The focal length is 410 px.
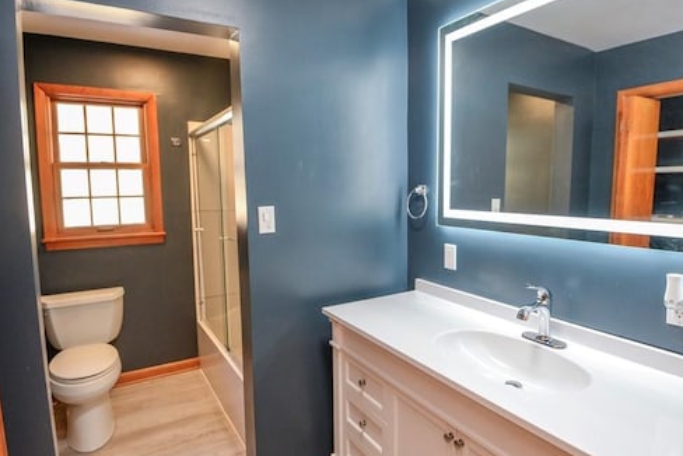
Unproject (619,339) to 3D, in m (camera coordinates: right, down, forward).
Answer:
(0.84, 0.34, 1.21)

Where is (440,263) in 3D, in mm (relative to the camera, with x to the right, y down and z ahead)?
(465, 168, 1901)

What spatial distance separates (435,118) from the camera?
6.19 feet

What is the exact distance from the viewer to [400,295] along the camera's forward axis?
6.51 ft

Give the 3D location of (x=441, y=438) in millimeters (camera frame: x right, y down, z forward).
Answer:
(306, 641, 1233)

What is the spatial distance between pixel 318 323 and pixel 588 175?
4.08 ft

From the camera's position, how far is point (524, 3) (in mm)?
1455

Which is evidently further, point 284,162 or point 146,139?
point 146,139

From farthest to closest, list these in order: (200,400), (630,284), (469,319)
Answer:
(200,400), (469,319), (630,284)

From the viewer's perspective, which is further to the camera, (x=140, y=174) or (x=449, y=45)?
(x=140, y=174)

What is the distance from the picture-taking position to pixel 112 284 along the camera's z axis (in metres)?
2.85

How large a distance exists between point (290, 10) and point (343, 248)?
1.05 meters

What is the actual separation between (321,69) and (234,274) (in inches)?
47.4

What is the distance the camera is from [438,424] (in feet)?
4.05

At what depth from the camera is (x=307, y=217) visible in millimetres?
1821

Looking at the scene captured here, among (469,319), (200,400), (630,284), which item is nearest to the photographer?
(630,284)

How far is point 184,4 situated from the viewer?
5.03 ft

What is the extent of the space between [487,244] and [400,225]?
0.53 m

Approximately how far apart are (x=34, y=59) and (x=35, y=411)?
7.09 ft

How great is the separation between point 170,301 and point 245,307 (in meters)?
1.51

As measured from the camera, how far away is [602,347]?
1.25 metres

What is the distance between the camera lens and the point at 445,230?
1863 millimetres
